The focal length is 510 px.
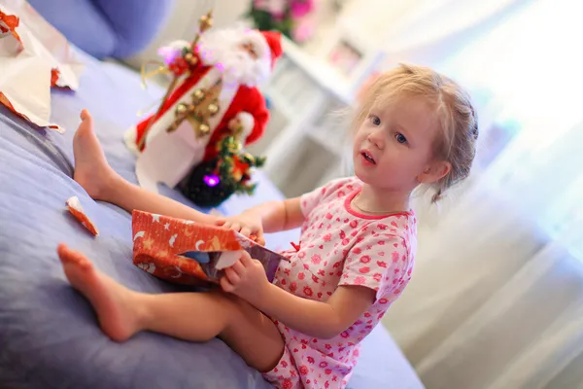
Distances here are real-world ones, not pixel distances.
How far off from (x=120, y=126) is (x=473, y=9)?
3.91ft

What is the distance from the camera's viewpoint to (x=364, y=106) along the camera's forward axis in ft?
3.00

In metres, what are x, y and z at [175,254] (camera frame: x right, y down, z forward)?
(-0.16, 0.08, 0.72)

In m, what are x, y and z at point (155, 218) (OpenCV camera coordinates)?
(-0.20, 0.03, 0.74)

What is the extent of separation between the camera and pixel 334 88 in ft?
6.84

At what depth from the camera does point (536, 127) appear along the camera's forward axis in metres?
1.38

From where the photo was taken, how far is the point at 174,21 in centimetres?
232

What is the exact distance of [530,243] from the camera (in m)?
1.37

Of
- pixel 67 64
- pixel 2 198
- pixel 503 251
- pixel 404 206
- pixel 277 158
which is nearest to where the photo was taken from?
pixel 2 198

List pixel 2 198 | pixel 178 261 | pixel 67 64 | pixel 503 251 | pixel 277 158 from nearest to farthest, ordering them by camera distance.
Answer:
1. pixel 2 198
2. pixel 178 261
3. pixel 67 64
4. pixel 503 251
5. pixel 277 158

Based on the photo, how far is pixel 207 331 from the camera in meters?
0.68

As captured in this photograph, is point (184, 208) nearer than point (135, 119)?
Yes

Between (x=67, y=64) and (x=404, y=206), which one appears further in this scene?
(x=67, y=64)

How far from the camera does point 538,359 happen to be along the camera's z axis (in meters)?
1.26

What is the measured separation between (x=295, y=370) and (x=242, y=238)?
0.79 ft

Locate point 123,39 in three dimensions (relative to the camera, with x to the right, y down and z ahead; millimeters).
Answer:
(-557, -515, 1692)

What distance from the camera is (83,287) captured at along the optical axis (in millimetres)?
565

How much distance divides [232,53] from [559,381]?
1102mm

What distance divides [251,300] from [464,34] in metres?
1.32

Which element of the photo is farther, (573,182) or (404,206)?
(573,182)

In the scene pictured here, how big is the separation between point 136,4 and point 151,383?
1.32 metres

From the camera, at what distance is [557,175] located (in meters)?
1.33

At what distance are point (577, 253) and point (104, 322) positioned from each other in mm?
1150
